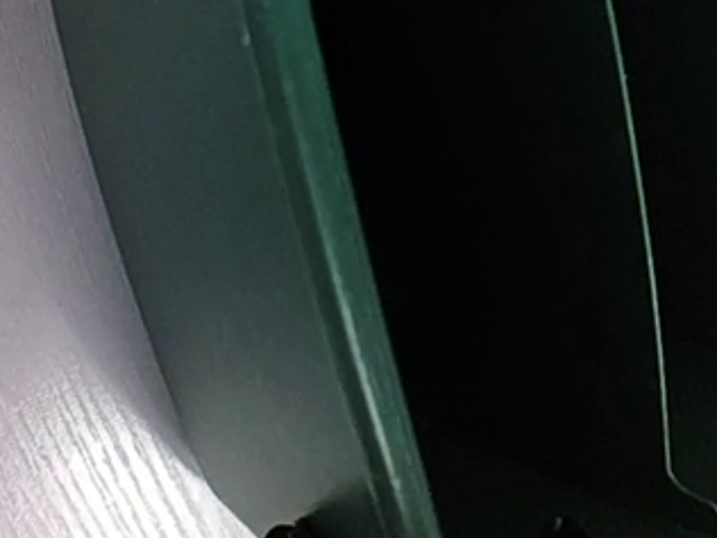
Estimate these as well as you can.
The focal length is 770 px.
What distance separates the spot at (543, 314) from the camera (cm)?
Estimated at 13.3cm.

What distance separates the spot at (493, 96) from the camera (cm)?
Estimated at 12.4cm.

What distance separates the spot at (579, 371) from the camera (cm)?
Estimated at 13.2cm.

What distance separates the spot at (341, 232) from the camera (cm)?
Estimated at 6.9cm.

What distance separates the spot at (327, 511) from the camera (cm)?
Estimated at 9.3cm.

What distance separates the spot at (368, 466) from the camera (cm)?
Estimated at 7.7cm.

